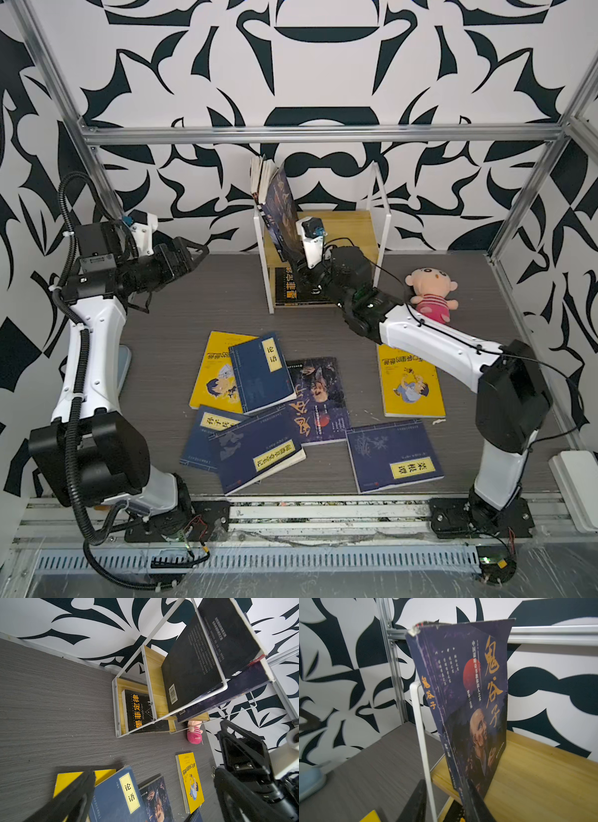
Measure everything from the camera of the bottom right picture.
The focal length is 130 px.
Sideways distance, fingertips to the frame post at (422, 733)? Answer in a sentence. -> The lateral shift required before the jaws line up with the frame post at (422, 733) is 29 mm to the left.
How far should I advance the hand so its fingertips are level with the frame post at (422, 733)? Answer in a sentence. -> The approach depth from the fingertips to the frame post at (422, 733) is about 74 mm.
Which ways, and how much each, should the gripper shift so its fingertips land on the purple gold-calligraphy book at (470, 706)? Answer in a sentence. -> My fingers reach the purple gold-calligraphy book at (470, 706) once I move 31 mm to the right, 25 mm up and 74 mm forward.
